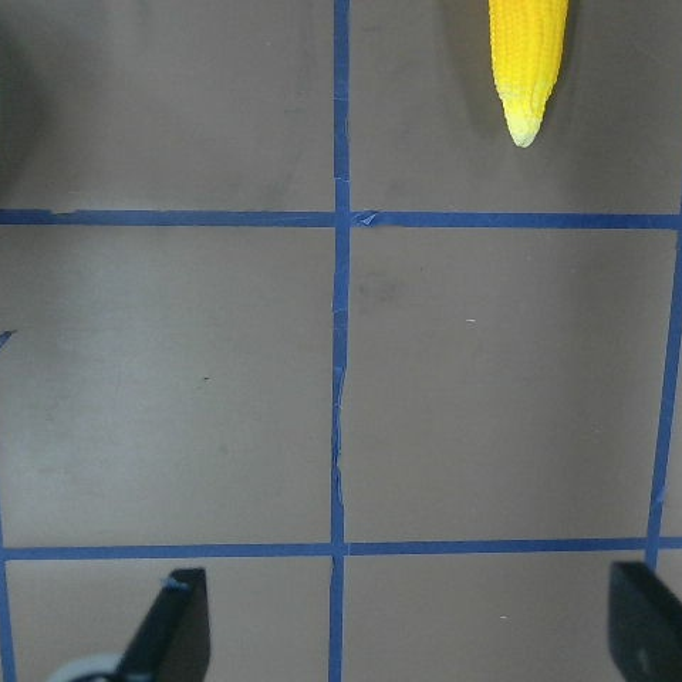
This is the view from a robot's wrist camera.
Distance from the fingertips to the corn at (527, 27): 0.343 m.
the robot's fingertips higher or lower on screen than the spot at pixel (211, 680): Higher.
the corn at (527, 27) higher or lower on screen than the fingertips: Higher.
